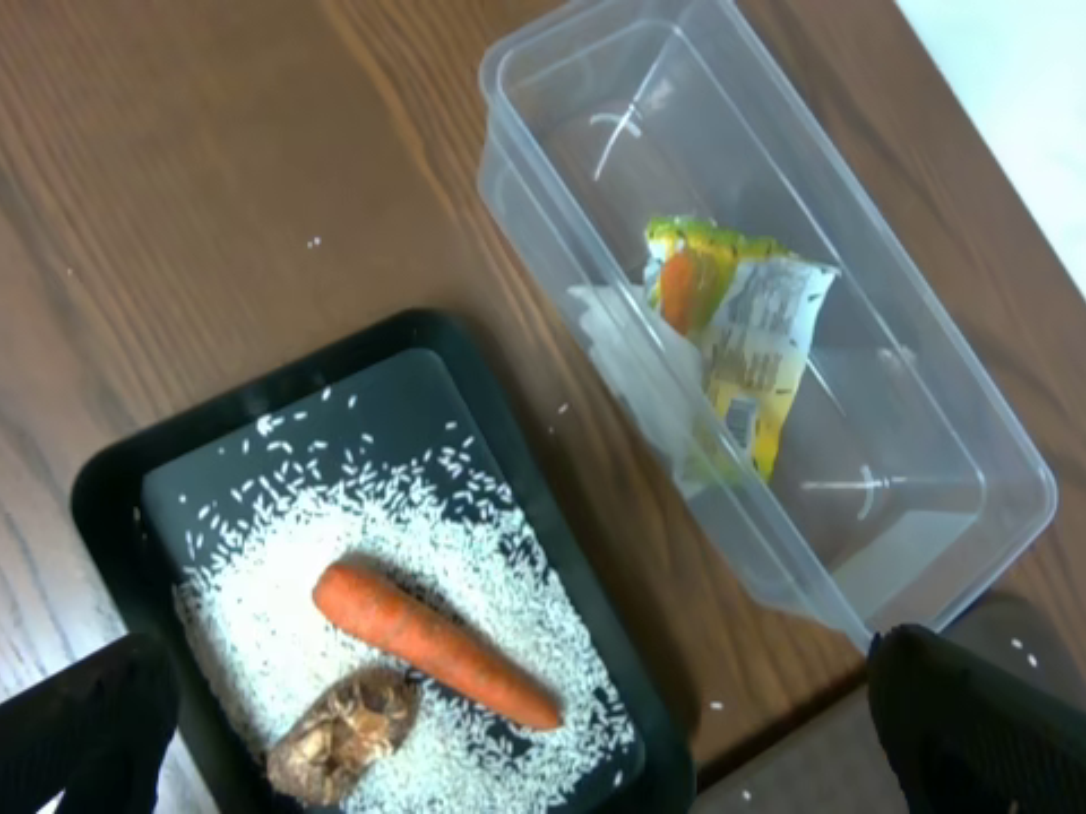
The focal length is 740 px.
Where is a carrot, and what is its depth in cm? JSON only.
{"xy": [363, 602], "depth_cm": 33.1}
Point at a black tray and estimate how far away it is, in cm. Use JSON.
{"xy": [141, 552], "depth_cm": 33.8}
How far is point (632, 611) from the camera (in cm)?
39.0
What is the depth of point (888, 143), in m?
0.477
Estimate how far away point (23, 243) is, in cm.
35.4
